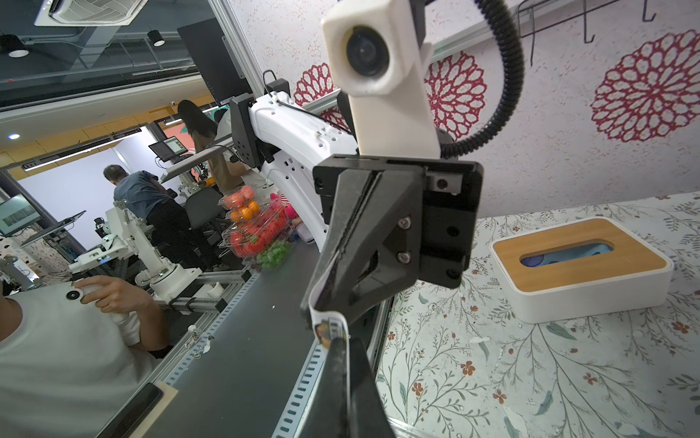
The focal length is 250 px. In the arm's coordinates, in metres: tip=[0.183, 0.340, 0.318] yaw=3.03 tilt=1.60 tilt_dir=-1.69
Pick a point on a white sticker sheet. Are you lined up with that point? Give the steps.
White sticker sheet: pixel (328, 327)
Spot straight below the gripper: (348, 354)
Offset right in the image ≈ -0.002 m
Offset up in the image ≈ 0.001 m
Image right, in the arm's axes = (cos(yaw), sin(yaw)) = (cos(3.03), sin(3.03)) = (-0.994, 0.111)
Image up, in the arm's axes = (-sin(yaw), cos(yaw)) = (-0.111, -0.994)
Move = offset right · image right + offset up · image up = -0.002 · (-0.994, 0.111) + 0.001 · (-0.111, -0.994) = (0.002, -0.001) m
Goal = tip + move = (0.183, 0.340) + (0.002, -0.001) = (0.185, 0.339) m
Distance to move = √(0.002² + (-0.001)²) = 0.002 m
Lined up (within 0.02 m)? 0.002 < 0.02, so yes
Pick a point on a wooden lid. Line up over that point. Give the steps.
Wooden lid: pixel (580, 261)
Spot straight below the gripper: (348, 354)
Offset right in the image ≈ 0.272 m
Offset up in the image ≈ 0.231 m
Image right, in the arm's axes = (cos(yaw), sin(yaw)) = (cos(3.03), sin(3.03)) = (-0.994, 0.111)
Image up, in the arm's axes = (-sin(yaw), cos(yaw)) = (-0.111, -0.994)
Move = offset right · image right + offset up · image up = 0.272 · (-0.994, 0.111) + 0.231 · (-0.111, -0.994) = (-0.296, -0.199) m
Goal = tip + move = (0.183, 0.340) + (-0.296, -0.199) = (-0.113, 0.141) m
Distance to move = √((-0.296)² + (-0.199)²) = 0.357 m
Lined up before the move (within 0.02 m)? 0.357 ≥ 0.02, so no
